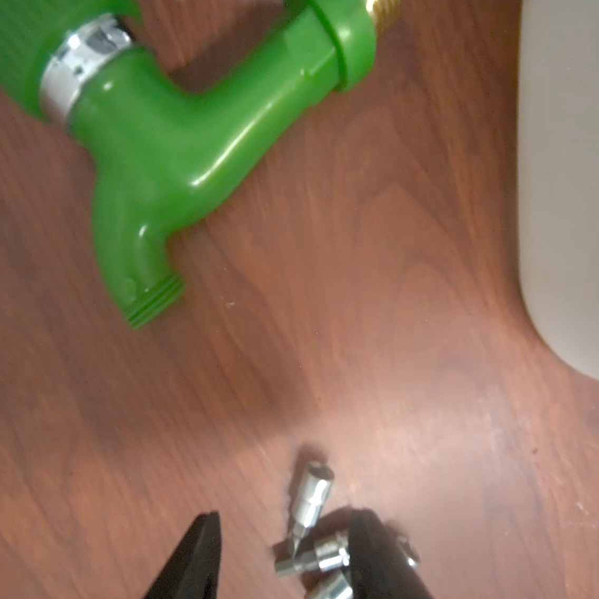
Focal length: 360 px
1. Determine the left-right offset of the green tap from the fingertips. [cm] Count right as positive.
-3.0
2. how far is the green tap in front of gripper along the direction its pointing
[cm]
3.9
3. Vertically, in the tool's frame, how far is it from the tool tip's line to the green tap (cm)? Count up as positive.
8.4
